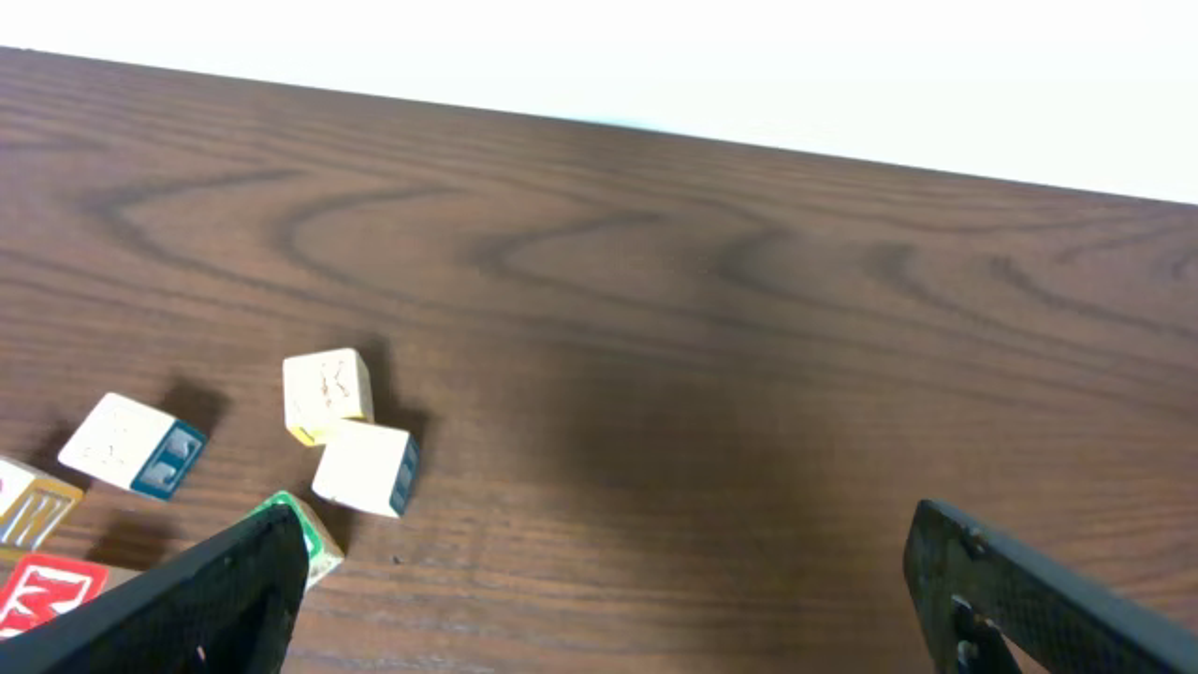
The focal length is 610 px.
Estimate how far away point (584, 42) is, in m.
0.321
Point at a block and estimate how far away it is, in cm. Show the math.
Location: (135, 448)
Opposite edges: (116, 485), (151, 406)
Size in the image = √((151 − 116)² + (485 − 406)²) = 86 px
Physical size ≈ 3.1 cm
Depth = focal length × physical size / size in the image = 610 × 3.1 / 86 = 22.0 cm
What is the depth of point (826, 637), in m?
0.257
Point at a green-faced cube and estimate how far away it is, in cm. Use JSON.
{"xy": [326, 555], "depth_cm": 23.2}
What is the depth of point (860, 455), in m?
0.296
